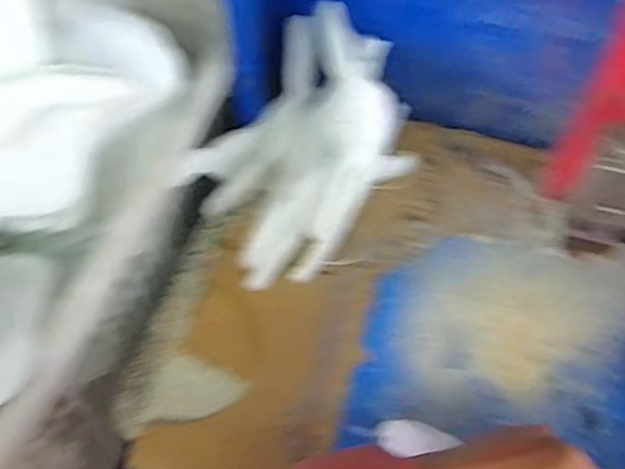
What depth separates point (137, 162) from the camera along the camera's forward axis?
1.937 feet

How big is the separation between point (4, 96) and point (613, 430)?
0.60 metres

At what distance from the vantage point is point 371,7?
0.67 metres

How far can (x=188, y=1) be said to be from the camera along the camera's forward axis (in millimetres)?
697

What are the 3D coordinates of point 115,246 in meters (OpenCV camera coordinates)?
(-0.192, 0.012, 0.587)

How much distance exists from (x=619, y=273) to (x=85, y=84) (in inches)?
22.07

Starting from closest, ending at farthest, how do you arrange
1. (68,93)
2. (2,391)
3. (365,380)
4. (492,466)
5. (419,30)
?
1. (492,466)
2. (2,391)
3. (68,93)
4. (365,380)
5. (419,30)

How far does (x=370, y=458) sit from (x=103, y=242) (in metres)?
0.34

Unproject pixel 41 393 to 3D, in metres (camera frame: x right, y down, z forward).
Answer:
(-0.225, 0.132, 0.499)

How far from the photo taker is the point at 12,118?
1.591 ft

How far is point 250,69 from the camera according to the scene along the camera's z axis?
0.67m

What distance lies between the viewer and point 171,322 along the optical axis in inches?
24.46

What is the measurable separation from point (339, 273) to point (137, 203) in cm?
21.8

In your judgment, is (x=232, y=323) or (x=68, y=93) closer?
(x=68, y=93)

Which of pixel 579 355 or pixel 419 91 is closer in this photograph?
pixel 579 355

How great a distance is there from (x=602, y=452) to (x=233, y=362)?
1.138 ft

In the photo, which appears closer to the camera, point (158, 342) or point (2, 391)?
point (2, 391)

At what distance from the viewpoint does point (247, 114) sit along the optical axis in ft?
2.26

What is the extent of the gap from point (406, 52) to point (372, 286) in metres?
0.28

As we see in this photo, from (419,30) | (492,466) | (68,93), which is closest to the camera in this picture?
(492,466)

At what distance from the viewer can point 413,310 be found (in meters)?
0.61

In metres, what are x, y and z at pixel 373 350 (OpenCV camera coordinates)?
(0.059, 0.113, 0.585)

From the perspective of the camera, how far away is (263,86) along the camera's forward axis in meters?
0.68
